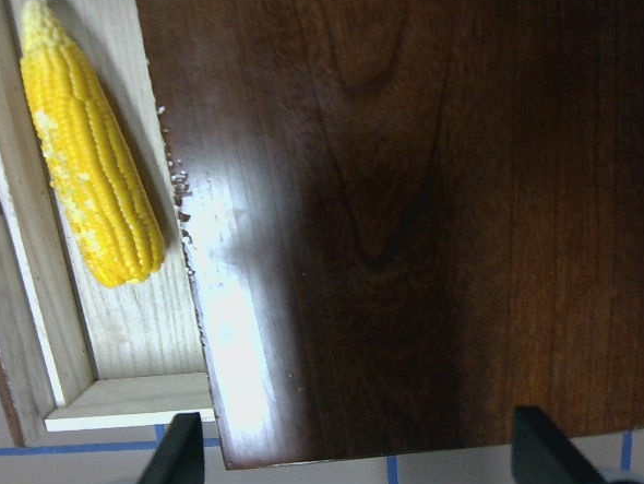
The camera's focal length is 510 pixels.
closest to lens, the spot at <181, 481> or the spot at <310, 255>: The spot at <181, 481>.
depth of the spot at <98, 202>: 11.9 inches.
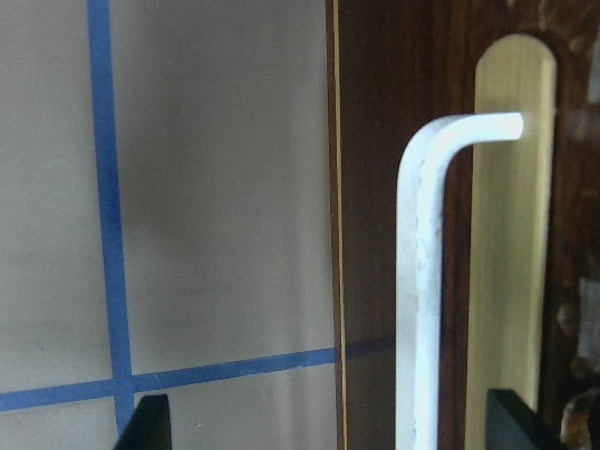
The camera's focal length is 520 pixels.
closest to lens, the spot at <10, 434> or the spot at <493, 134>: The spot at <493, 134>.
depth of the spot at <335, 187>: 11.4 inches.
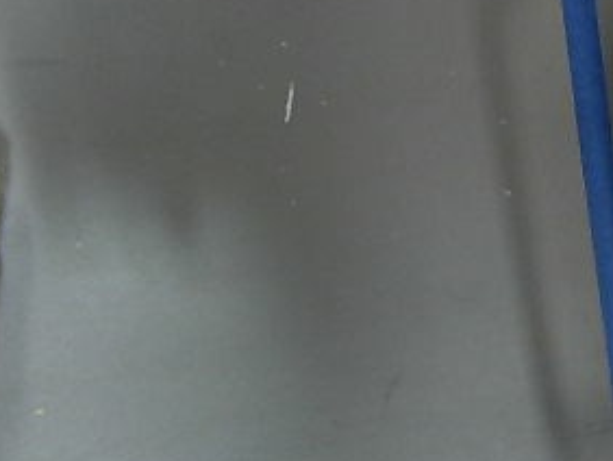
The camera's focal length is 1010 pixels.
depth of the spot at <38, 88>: 10.1 inches.
